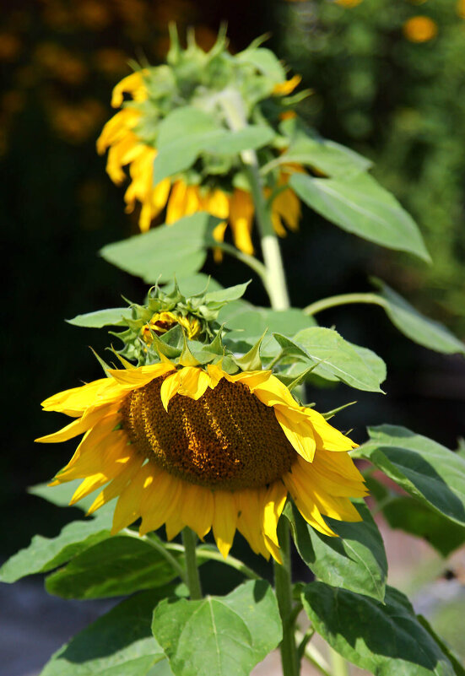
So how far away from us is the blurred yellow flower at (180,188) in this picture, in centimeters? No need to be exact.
Approximately 102 centimeters.
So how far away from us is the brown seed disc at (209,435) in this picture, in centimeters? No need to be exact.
Approximately 69 centimeters.
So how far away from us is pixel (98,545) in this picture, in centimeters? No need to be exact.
Approximately 77 centimeters.
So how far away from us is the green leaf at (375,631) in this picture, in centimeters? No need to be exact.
Approximately 72 centimeters.
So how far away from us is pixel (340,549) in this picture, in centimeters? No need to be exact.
Approximately 68 centimeters.
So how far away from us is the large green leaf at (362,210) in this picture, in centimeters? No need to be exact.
Approximately 92 centimeters.
